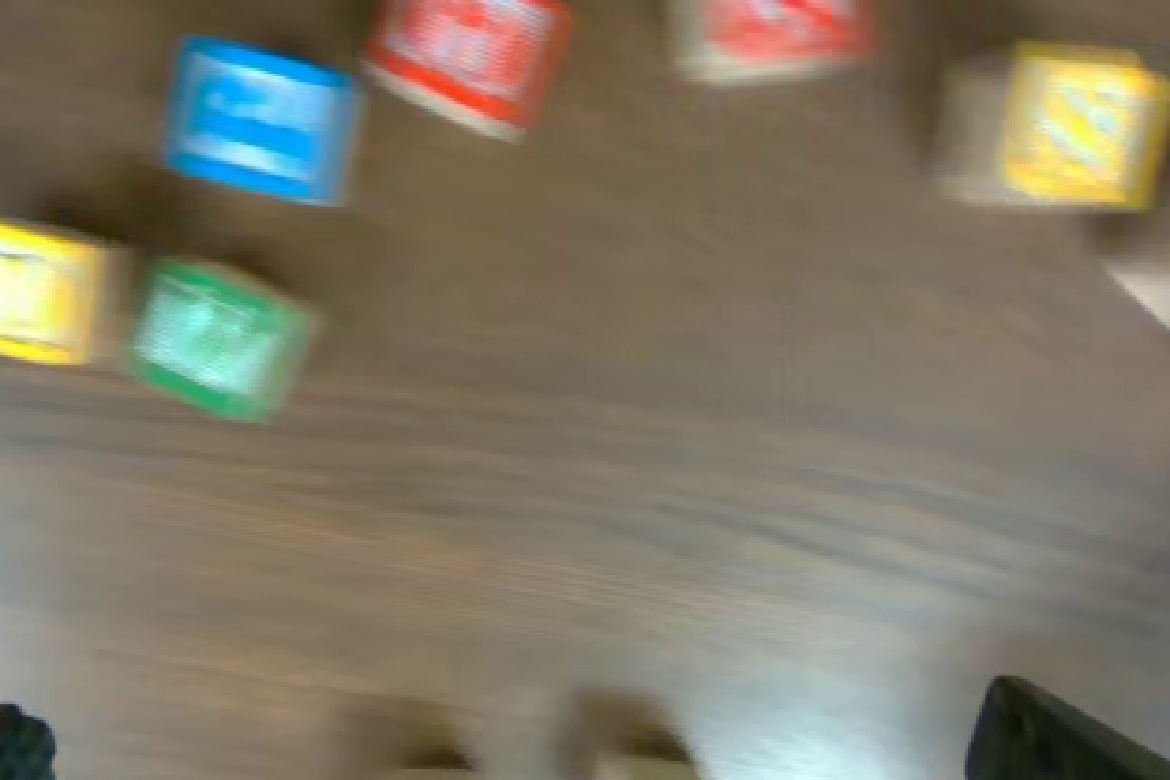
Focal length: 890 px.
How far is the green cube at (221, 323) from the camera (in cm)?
21.9
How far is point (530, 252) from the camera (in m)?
0.242
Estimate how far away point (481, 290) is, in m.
0.244
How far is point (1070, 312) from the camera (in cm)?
24.9
